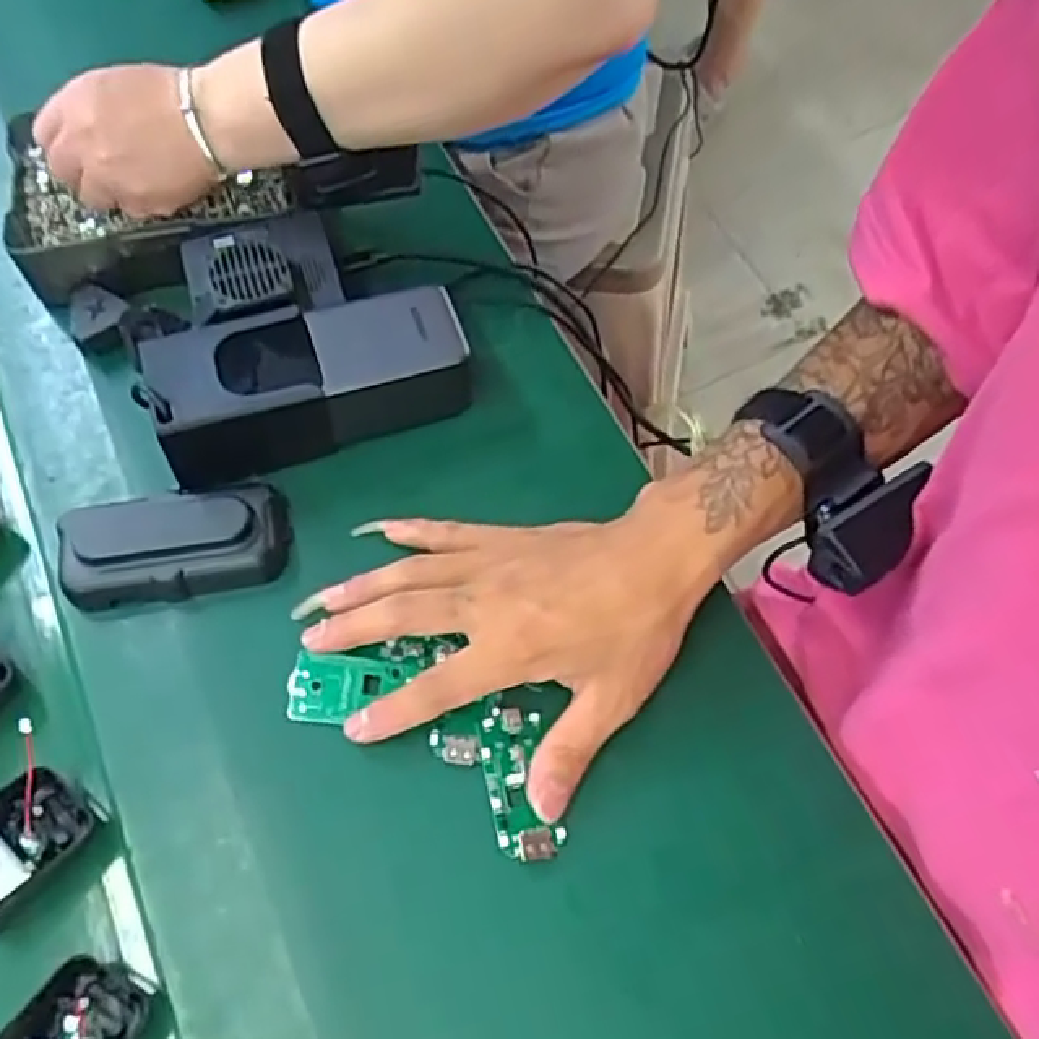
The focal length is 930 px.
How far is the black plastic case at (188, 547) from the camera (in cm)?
44.9
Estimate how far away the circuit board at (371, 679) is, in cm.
42.6
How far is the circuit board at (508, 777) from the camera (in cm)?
40.7
